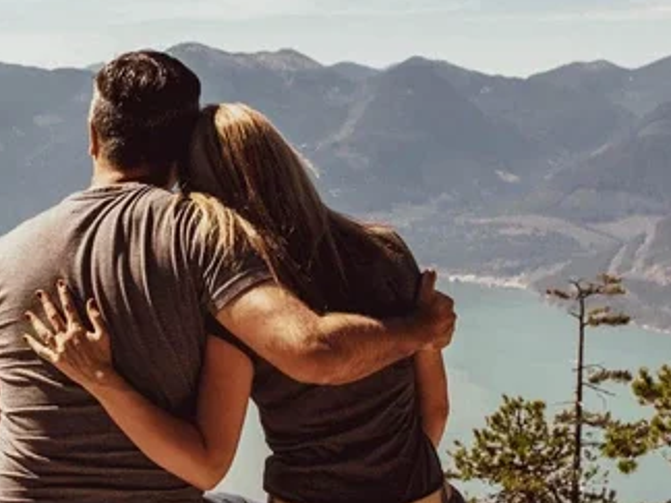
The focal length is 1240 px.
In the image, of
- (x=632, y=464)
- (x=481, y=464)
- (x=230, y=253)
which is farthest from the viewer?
(x=481, y=464)

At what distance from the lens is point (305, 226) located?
316 cm

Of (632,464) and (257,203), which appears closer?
(257,203)

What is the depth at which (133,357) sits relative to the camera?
10.3ft

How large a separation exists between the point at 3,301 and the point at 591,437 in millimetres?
19712

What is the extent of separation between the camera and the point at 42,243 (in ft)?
10.2

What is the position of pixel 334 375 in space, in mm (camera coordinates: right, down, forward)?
(-4, 297, 2965)

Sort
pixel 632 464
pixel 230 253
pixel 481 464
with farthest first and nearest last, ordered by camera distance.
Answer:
pixel 481 464
pixel 632 464
pixel 230 253

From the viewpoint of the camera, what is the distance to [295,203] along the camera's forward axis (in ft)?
10.3

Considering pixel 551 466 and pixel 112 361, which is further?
pixel 551 466

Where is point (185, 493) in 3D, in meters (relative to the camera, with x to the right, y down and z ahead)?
(-0.40, 0.64, 3.26)

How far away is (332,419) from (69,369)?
0.71 meters

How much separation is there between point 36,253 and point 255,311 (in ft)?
1.96

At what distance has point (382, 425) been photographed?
10.8 ft

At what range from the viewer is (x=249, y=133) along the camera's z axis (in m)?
3.15

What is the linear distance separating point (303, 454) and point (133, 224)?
782 millimetres

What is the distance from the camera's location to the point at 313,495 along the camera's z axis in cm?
332

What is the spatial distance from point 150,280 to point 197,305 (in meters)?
0.14

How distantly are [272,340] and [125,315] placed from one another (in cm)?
40

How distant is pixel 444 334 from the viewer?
3266mm

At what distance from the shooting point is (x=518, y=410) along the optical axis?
18984 mm

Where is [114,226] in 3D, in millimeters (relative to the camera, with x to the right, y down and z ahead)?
(-550, -62, 3063)

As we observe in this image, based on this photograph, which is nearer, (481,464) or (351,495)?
(351,495)
